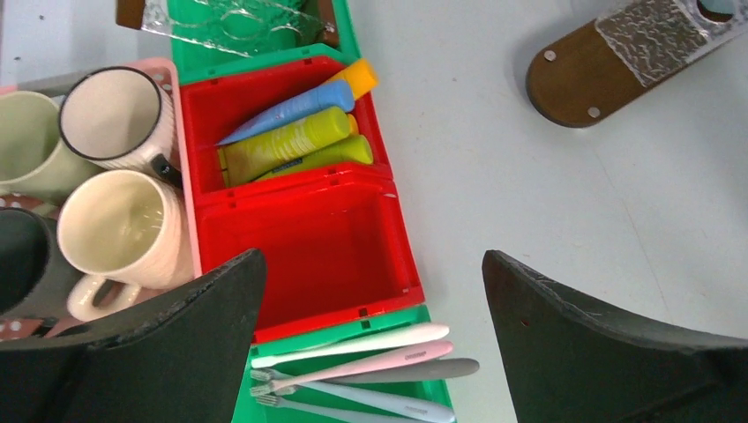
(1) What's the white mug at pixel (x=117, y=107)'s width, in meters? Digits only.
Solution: 0.095
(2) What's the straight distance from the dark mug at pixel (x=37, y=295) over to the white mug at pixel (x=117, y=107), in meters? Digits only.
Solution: 0.172
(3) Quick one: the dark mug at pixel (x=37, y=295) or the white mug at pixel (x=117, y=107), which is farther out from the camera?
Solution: white mug
